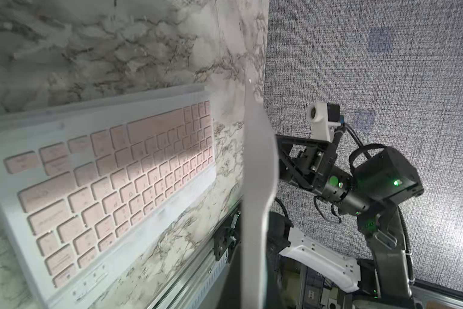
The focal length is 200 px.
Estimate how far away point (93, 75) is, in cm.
18.6
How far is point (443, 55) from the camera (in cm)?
58.0
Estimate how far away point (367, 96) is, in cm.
66.6
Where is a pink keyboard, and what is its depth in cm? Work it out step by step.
Location: (149, 155)
Edge pixels: (28, 224), (213, 153)
Apparent size = √((213 - 28)² + (224 - 153)²) = 198 px
True size ≈ 23.5 cm
Distance from the camera = focal length · true size / apparent size = 200 · 23.5 / 198 = 23.7 cm
